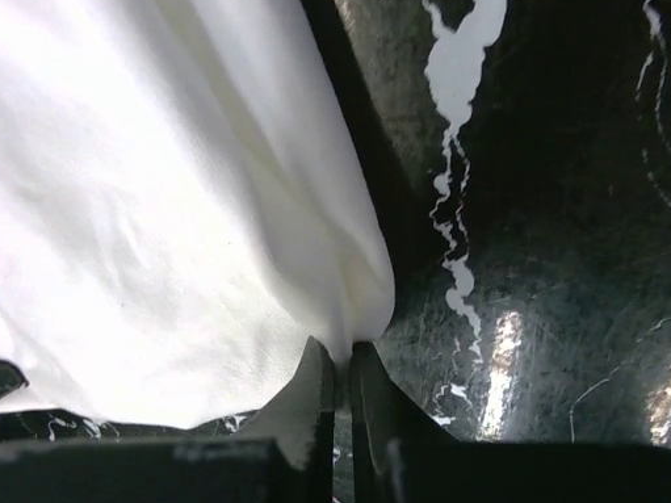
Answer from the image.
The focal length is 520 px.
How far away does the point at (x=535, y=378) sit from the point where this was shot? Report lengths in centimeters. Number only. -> 14.1
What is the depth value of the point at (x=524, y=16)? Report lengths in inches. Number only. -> 3.5
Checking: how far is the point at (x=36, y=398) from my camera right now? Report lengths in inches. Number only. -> 9.2
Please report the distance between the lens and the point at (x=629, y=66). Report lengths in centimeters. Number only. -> 8.9
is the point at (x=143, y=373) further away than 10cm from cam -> Yes.
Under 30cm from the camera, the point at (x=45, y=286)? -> Yes.
